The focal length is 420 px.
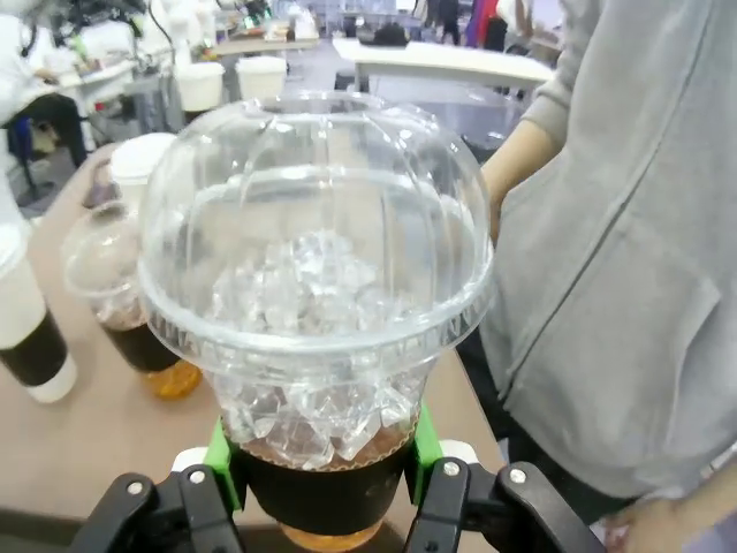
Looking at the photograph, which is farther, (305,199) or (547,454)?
(547,454)

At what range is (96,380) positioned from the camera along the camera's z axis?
0.343 metres

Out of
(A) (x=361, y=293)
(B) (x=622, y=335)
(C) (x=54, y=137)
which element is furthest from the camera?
(C) (x=54, y=137)

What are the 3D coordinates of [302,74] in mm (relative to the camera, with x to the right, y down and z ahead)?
(-715, -2275, 4045)

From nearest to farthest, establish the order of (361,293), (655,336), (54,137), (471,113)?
(361,293) < (655,336) < (54,137) < (471,113)

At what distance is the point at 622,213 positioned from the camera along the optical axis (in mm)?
275

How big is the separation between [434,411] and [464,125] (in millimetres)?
3786

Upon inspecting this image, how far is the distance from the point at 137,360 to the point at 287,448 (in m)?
0.255

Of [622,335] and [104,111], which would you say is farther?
[104,111]

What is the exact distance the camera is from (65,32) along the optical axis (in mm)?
369

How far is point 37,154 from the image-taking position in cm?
289.9

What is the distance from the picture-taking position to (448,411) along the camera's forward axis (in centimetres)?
34.9

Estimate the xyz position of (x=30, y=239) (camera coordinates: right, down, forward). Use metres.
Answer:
(-0.555, -0.078, 0.520)

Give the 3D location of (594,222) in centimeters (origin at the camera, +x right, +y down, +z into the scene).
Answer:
(18.0, -5.1, 29.8)

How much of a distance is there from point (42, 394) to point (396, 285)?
0.405 metres

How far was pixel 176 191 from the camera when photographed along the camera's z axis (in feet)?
0.264

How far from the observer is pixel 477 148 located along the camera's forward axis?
2.143m

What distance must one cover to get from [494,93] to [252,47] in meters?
3.808

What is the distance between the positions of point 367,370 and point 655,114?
0.291 meters

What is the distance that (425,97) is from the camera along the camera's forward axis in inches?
161.73

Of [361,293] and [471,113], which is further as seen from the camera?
[471,113]

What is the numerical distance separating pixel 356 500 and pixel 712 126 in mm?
297

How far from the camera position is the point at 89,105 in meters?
2.182
